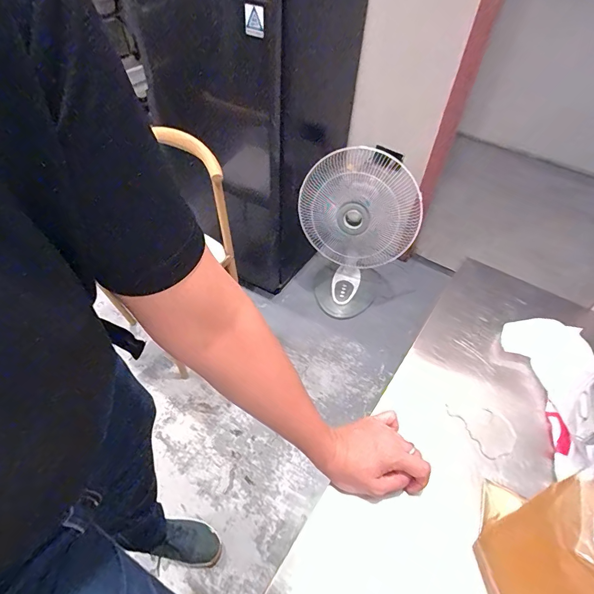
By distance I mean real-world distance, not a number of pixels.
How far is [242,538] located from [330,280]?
3.160ft

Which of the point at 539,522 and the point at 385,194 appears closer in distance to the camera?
the point at 539,522

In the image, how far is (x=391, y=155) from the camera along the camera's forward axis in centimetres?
119.3

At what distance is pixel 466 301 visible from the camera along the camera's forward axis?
0.614 m

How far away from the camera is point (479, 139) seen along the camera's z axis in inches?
89.76

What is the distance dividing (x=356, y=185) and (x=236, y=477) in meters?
1.024

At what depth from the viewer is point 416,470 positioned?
0.409 metres

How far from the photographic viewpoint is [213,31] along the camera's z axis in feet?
3.553

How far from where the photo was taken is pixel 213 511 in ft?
3.572

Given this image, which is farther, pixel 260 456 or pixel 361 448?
pixel 260 456

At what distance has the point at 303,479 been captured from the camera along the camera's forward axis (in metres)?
1.147

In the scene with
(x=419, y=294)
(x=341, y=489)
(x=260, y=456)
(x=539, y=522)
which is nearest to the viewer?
(x=539, y=522)

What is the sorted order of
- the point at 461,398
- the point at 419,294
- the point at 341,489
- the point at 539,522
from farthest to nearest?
the point at 419,294
the point at 461,398
the point at 341,489
the point at 539,522

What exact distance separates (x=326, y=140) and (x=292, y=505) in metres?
1.160

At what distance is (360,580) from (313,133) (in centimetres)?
121.4

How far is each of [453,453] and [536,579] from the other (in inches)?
5.36

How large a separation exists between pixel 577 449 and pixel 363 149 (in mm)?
1002

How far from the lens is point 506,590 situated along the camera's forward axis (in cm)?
35.7

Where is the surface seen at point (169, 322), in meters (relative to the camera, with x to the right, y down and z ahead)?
(-0.097, 0.020, 0.287)

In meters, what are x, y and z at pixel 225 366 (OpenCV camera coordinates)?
(-0.062, 0.060, 0.327)

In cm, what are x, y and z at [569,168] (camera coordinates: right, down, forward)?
(141.1, -66.7, 195.9)

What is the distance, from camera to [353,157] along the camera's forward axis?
1252mm
